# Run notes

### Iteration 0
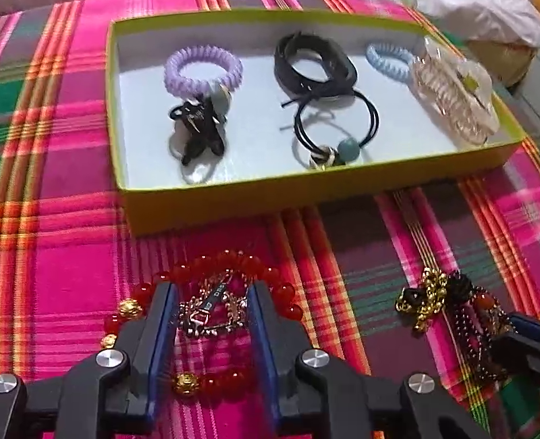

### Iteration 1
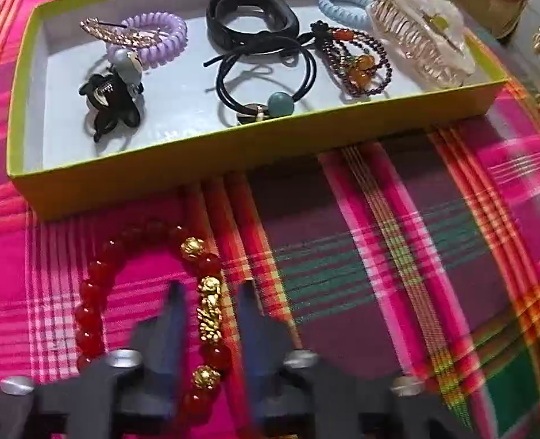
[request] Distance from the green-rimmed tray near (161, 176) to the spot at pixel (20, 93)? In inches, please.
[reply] roughly 3.4 inches
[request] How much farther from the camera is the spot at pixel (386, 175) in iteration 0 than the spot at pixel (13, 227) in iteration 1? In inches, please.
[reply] 2.0 inches
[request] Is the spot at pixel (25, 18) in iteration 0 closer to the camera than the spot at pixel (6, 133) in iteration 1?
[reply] nope
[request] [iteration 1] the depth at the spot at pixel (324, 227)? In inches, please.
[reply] roughly 6.0 inches
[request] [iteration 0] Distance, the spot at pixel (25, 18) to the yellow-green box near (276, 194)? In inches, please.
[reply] roughly 12.1 inches
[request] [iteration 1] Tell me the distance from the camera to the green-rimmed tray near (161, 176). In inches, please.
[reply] roughly 5.3 inches
